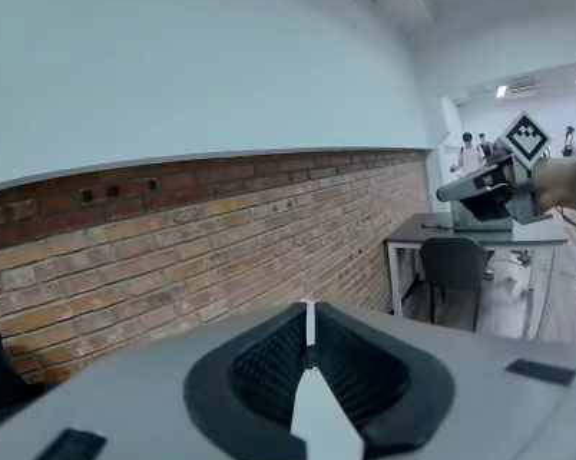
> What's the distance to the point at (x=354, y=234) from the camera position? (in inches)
Approximately 52.3 inches
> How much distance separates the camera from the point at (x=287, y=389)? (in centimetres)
Approximately 9.5 centimetres
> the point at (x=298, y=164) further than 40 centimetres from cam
Yes
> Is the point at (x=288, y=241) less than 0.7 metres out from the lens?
No
